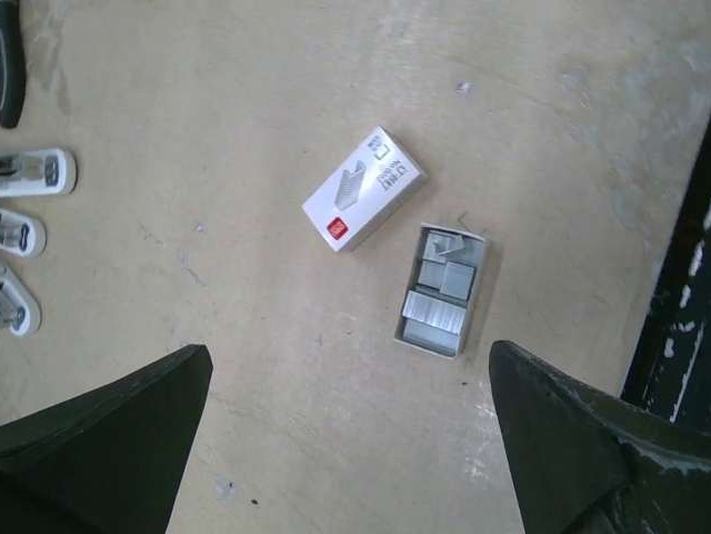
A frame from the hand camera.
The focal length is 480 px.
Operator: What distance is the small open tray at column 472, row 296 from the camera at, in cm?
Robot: Around 20.3 centimetres
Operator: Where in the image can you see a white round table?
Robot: Not in view
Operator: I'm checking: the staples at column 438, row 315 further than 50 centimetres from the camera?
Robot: No
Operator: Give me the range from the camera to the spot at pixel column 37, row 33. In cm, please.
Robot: Around 34.1 centimetres
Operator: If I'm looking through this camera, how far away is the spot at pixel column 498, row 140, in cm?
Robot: Around 20.9 centimetres
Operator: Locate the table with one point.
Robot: column 563, row 99
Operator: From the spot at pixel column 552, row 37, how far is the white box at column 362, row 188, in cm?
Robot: Around 10.3 centimetres
